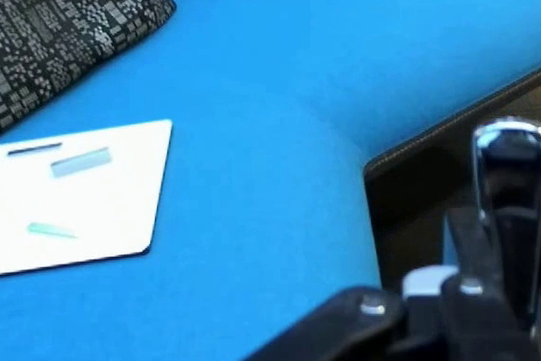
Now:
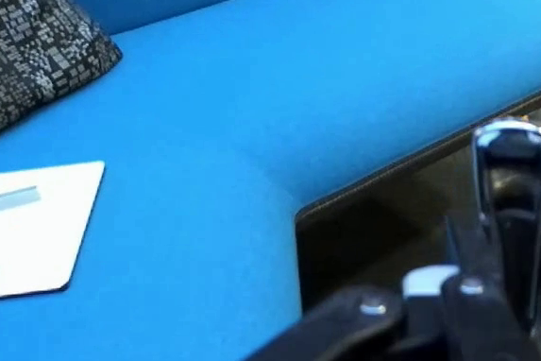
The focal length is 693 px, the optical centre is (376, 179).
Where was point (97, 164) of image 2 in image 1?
[165, 123]
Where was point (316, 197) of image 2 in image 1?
[384, 148]
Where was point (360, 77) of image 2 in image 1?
[421, 21]
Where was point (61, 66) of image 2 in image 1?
[119, 21]
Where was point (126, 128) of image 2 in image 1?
[187, 84]
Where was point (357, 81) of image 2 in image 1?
[419, 27]
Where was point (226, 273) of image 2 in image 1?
[304, 233]
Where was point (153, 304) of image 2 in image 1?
[235, 267]
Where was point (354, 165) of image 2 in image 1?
[419, 115]
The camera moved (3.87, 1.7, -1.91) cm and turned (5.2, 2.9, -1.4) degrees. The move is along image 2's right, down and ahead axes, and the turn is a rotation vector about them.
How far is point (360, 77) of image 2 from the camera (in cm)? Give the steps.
Match in image 1: (421, 21)
Lens distortion: small
With the camera's turn undone = (421, 21) rotated by (-5.2, -2.9, 1.4) degrees = (388, 87)
Disparity in x = 388 - 360 = 28 px
Pixels from centre = 388 - 376 = 12 px
Depth = (focal length · move right - pixels from centre · move ahead) / disparity = (693 · 3.87 - 12 · (-1.91)) / 28 = (2681.91 - (-22.92)) / 28 = 2704.83 / 28 = 96.6 cm
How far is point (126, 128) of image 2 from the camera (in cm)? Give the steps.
Match in image 1: (187, 84)
Lens distortion: small
With the camera's turn undone = (187, 84) rotated by (-5.2, -2.9, 1.4) degrees = (152, 141)
Disparity in x = 152 - 126 = 26 px
Pixels from centre = 152 - 376 = -224 px
Depth = (focal length · move right - pixels from centre · move ahead) / disparity = (693 · 3.87 - (-224) · (-1.91)) / 26 = (2681.91 - 427.84) / 26 = 2254.07 / 26 = 86.7 cm
